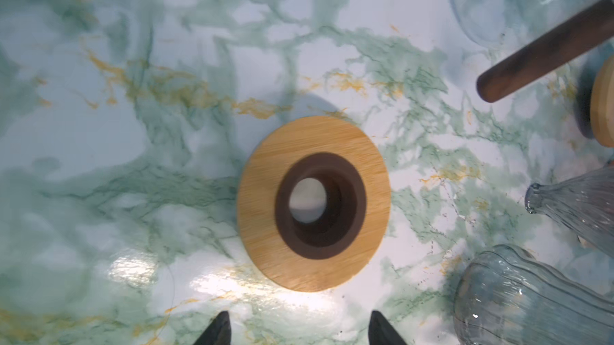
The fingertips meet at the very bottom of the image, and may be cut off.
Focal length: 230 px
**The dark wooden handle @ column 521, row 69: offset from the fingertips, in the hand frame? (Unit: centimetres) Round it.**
15 cm right / 9 cm up / 10 cm forward

